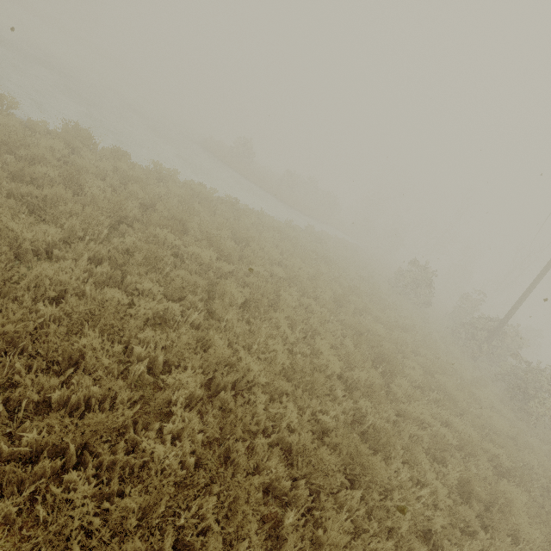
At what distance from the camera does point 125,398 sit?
3.38 meters

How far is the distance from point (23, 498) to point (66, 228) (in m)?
4.36

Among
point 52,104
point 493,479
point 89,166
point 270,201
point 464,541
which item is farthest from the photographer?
point 270,201

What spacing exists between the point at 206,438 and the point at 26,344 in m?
2.42

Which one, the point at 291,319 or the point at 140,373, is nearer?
the point at 140,373

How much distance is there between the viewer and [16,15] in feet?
97.5

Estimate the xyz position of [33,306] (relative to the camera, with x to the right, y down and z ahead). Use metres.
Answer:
(-3.25, 0.41, 3.69)

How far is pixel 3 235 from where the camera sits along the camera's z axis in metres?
4.20

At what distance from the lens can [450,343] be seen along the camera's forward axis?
46.1 ft

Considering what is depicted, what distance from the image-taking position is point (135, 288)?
4883 mm

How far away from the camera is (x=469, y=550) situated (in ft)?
13.9

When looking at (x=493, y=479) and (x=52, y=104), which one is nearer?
(x=493, y=479)

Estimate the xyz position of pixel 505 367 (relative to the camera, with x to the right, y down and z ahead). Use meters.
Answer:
(10.81, 4.31, 12.94)

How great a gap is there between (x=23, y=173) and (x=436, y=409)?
1154cm

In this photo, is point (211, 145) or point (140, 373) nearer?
point (140, 373)

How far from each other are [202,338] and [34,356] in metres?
2.30

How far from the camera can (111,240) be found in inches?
244

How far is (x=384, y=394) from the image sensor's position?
6.82m

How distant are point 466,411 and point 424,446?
3.71 meters

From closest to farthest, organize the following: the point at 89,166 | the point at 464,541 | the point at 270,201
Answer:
the point at 464,541 → the point at 89,166 → the point at 270,201

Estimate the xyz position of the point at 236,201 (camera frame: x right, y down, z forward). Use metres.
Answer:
(-1.93, -3.67, 13.59)
